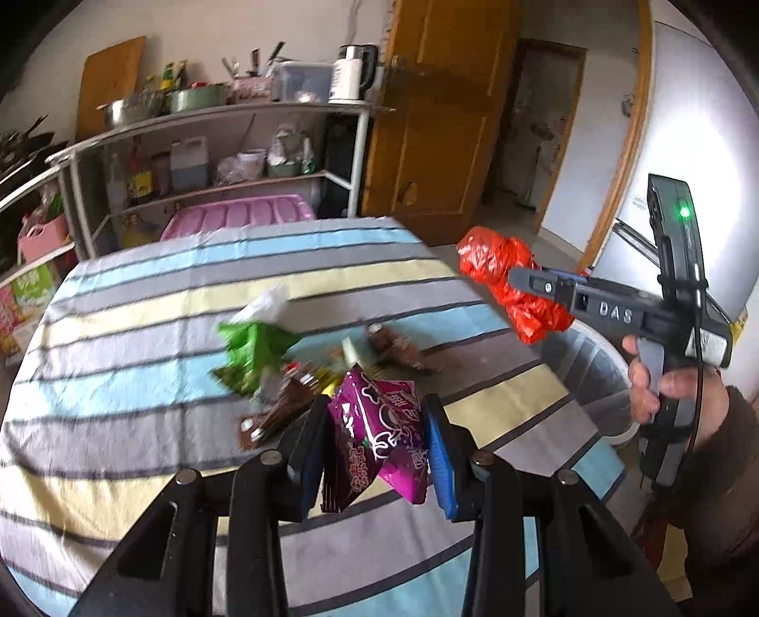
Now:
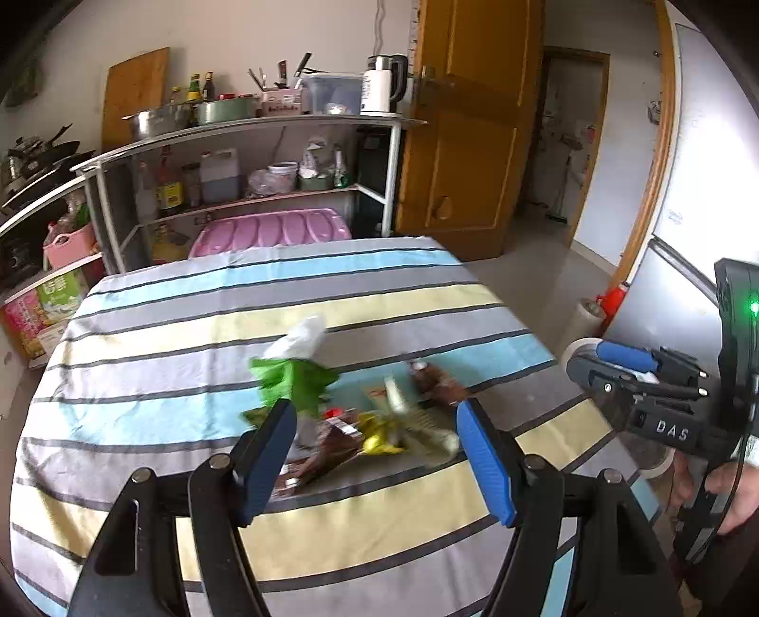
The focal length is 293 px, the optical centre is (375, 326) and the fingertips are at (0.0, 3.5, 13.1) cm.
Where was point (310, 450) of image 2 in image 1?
[273, 404]
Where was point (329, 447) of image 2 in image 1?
[289, 398]
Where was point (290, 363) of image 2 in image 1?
[253, 325]
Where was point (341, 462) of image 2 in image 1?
[301, 413]
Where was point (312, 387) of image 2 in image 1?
[274, 347]
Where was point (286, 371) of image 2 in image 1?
[250, 333]
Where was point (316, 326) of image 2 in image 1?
[279, 296]
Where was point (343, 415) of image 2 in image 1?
[301, 367]
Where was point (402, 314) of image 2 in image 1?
[361, 285]
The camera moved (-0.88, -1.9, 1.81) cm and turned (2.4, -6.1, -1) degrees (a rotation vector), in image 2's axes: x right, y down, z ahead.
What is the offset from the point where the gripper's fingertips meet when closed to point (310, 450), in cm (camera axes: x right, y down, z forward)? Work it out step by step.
Same point in image 1: (273, 404)
Lens distortion: too large to triangulate
Depth by eye ≈ 17.7 cm
Right of the camera ≈ -4.2 cm
Down from the camera ≈ 8.1 cm
From the fingertips = (right, down, depth) − fingertips = (-4.2, 8.1, 17.7) − (0.0, 3.5, 13.1) = (-4.2, 4.6, 4.6) cm
Between the fingers? no
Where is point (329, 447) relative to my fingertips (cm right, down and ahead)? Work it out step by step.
Same point in image 1: (289, 398)
Lens distortion: too large to triangulate
Depth by eye ≈ 15.7 cm
Right of the camera ≈ -2.6 cm
Down from the camera ≈ 7.0 cm
From the fingertips = (right, down, depth) − fingertips = (-2.6, 7.0, 15.7) − (0.0, 3.5, 13.1) = (-2.6, 3.5, 2.6) cm
Between the fingers? no
